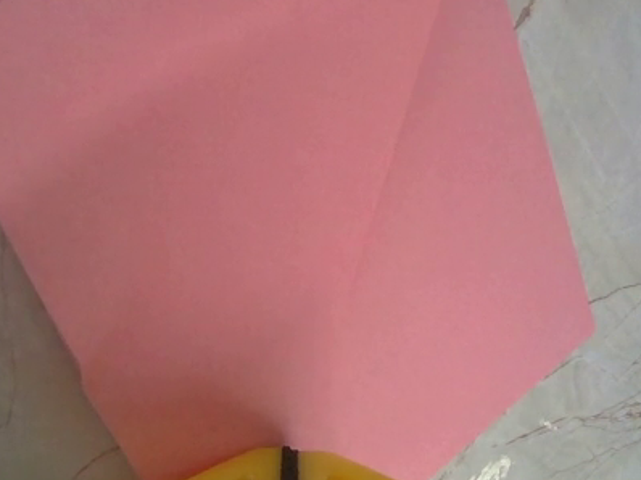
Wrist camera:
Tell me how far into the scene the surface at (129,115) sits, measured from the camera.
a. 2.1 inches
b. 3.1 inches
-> b
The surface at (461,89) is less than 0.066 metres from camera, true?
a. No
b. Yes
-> a
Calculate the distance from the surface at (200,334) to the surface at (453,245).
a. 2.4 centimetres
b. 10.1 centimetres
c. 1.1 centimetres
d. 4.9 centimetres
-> d
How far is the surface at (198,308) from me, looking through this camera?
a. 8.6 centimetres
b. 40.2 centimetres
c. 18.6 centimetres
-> a
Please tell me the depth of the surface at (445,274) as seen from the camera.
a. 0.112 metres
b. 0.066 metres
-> a
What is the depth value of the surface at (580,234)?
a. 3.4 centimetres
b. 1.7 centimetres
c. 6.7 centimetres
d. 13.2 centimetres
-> d
